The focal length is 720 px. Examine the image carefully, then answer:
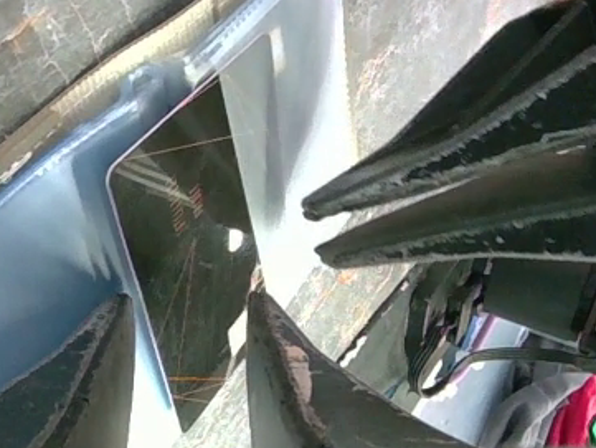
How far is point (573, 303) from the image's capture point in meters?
0.407

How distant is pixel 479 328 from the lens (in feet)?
1.511

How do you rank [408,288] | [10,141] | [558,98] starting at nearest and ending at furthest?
[10,141]
[558,98]
[408,288]

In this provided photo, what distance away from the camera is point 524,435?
0.731m

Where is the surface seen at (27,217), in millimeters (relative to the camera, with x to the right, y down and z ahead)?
(-45, -1, 114)

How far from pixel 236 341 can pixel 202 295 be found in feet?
0.091

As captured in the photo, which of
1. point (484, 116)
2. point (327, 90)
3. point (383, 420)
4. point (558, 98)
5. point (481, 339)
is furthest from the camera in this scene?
point (481, 339)

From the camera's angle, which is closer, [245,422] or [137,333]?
[137,333]

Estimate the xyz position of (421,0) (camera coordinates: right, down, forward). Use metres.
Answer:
(0.043, -0.079, 0.262)

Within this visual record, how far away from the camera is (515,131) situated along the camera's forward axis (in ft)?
0.497

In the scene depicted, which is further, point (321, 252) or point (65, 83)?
point (321, 252)

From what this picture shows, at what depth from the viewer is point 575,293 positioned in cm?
40.6

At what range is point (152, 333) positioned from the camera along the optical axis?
0.152m

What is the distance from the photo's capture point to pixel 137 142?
0.130m

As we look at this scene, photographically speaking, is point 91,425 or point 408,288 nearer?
point 91,425

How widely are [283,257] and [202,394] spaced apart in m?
0.044

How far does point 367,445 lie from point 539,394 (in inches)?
28.75

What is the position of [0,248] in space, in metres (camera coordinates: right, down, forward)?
(-0.049, 0.004, 0.111)

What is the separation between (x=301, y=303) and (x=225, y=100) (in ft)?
0.365

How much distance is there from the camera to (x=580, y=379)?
2.527ft

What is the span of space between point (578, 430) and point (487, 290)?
1.383ft

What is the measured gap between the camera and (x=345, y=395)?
92mm
